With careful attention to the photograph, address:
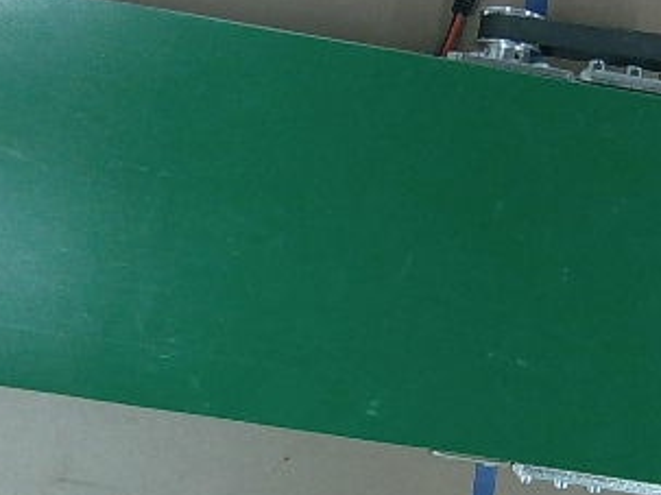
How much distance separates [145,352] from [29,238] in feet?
0.197

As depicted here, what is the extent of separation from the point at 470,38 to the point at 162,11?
135 millimetres

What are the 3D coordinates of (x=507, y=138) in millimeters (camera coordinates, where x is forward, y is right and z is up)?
(380, 67, 41)

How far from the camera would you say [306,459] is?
1.497 ft

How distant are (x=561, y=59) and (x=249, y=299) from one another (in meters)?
0.162

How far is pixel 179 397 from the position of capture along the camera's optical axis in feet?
1.279

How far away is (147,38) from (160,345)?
0.114 m

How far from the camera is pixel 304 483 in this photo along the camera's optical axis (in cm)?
45.7

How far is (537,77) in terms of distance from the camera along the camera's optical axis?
1.235ft

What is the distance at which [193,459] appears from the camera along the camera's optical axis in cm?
45.9

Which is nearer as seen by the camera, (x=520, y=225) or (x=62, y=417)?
(x=520, y=225)

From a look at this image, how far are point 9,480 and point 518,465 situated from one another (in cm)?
23.1

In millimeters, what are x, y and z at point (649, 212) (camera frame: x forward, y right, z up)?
(379, 122, 14)

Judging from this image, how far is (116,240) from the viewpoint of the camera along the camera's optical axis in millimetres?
390

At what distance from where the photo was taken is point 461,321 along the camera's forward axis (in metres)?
0.385

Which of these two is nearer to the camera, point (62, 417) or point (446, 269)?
point (446, 269)

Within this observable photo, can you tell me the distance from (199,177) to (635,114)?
0.166 metres

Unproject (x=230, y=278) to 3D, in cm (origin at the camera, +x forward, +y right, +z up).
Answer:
(38.8, -3.8, -1.2)

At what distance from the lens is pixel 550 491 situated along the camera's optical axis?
451 mm

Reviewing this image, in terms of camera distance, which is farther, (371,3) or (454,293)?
(371,3)

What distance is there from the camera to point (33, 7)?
0.388 m
